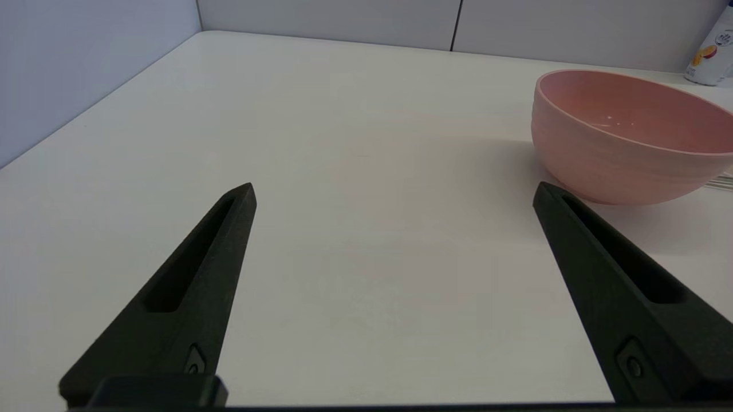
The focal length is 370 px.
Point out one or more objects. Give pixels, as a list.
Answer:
- bowl [625, 137]

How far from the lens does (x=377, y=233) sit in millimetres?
263

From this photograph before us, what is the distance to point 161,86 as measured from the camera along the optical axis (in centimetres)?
42.0

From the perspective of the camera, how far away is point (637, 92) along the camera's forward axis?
33.5 centimetres

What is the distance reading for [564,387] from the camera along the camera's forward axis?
0.615ft

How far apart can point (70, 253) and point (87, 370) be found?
8.63 inches

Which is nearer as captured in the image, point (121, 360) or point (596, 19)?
point (121, 360)

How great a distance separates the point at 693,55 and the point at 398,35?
0.480 meters

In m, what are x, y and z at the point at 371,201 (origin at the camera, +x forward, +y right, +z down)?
(0.290, 0.000, -0.008)

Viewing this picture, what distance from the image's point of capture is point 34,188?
10.72 inches

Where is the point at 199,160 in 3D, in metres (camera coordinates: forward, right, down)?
(0.314, -0.147, -0.043)

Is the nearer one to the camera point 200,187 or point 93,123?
point 200,187

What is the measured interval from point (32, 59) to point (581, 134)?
438mm

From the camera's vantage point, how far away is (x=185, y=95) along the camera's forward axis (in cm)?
40.7

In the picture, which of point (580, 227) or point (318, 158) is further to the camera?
point (318, 158)

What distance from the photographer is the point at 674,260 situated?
264 mm

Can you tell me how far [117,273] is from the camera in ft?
0.725

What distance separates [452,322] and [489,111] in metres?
0.299
